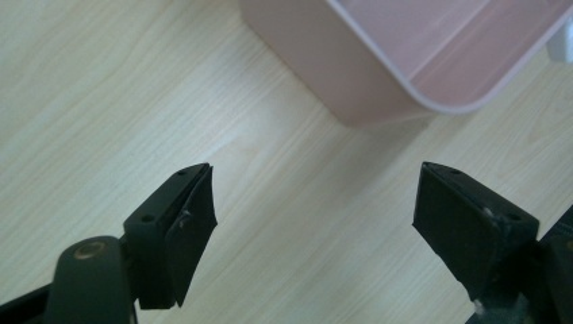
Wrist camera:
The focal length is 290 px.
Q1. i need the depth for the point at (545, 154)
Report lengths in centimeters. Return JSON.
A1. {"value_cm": 26.5}

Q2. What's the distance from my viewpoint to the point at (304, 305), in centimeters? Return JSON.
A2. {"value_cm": 24.9}

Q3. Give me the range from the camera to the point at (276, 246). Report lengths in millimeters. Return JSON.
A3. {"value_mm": 244}

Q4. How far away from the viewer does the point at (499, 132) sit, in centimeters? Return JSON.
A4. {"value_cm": 26.0}

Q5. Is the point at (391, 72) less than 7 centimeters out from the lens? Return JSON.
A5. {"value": false}

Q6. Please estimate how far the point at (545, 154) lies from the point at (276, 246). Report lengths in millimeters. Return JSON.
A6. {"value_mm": 256}

